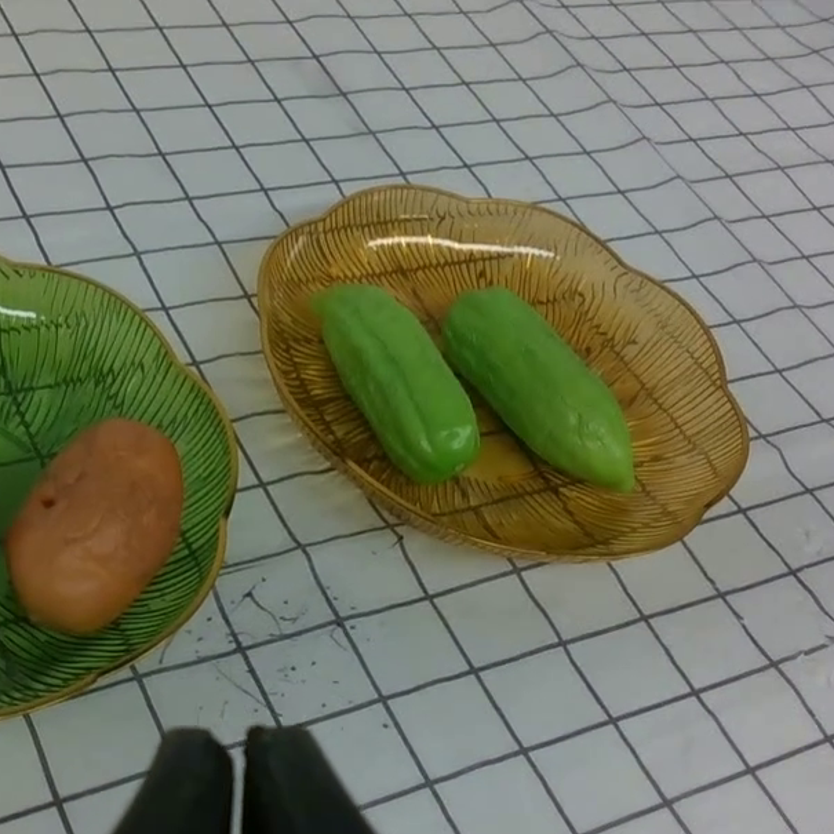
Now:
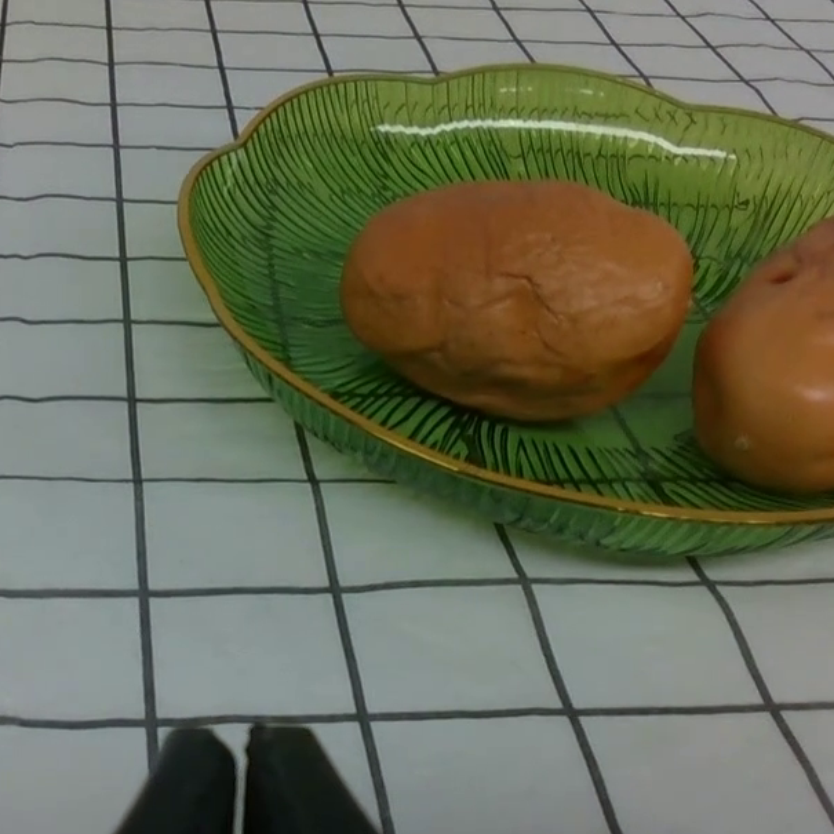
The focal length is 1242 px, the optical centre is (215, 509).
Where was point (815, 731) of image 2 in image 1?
[81, 813]
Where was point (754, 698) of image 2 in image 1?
[47, 797]
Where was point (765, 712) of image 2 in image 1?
[53, 806]
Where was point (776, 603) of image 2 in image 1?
[66, 716]
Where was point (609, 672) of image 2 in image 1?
out of view
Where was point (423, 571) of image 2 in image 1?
out of view
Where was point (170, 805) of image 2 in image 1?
on the gripper
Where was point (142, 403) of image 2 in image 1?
out of view
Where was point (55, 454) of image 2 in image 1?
out of view
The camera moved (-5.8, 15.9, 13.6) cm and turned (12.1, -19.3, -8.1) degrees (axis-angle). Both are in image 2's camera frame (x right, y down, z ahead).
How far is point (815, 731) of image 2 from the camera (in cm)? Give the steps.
Same point in image 1: (81, 813)
Lens distortion: small
Without the rotation = (81, 813) rotated by (-12.1, 19.3, 8.1) degrees = (445, 1126)
Parallax in y = 1126 − 731 = 395 px
Pixels from centre = 1126 − 509 = 617 px
Depth = (focal length × move down − pixels from centre × move ahead) ÷ parallax = (1242 × 15.9 − 617 × 13.6) ÷ 395 = (19747.8 − 8391.2) ÷ 395 = 11356.6 ÷ 395 = 28.8 cm
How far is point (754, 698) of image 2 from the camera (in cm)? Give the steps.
Same point in image 1: (47, 797)
Lens distortion: small
Without the rotation = (47, 797) rotated by (-12.1, 19.3, 8.1) degrees = (411, 1098)
Parallax in y = 1098 − 698 = 400 px
Pixels from centre = 1098 − 509 = 589 px
Depth = (focal length × move down − pixels from centre × move ahead) ÷ parallax = (1242 × 15.9 − 589 × 13.6) ÷ 400 = (19747.8 − 8010.4) ÷ 400 = 11737.4 ÷ 400 = 29.3 cm
